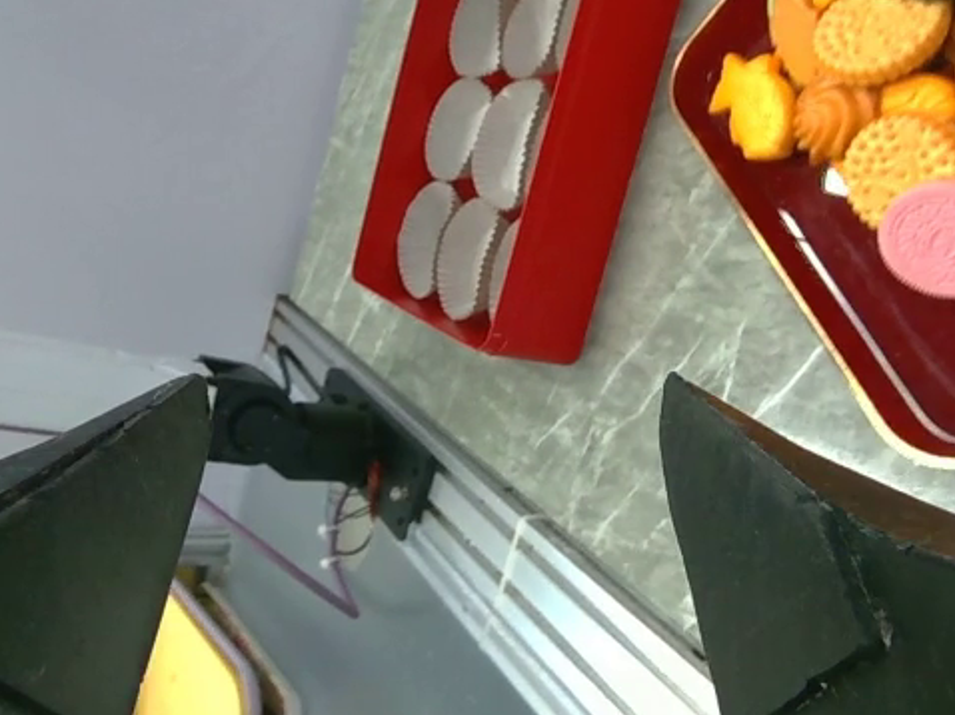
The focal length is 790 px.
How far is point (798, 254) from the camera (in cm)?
34.1
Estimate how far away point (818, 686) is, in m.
0.081
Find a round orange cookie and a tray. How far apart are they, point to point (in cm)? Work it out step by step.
Round orange cookie: pixel (876, 34), depth ≈ 29.2 cm
Tray: pixel (606, 84), depth ≈ 42.0 cm
Difference across the image ≈ 7.9 cm
Depth difference = 42.0 - 29.2 = 12.8 cm
Distance = √(difference across the image² + depth difference²) = √(7.9² + 12.8²) = 15.0 cm
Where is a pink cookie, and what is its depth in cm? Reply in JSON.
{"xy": [952, 238], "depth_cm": 27.1}
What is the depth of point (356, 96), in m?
0.794
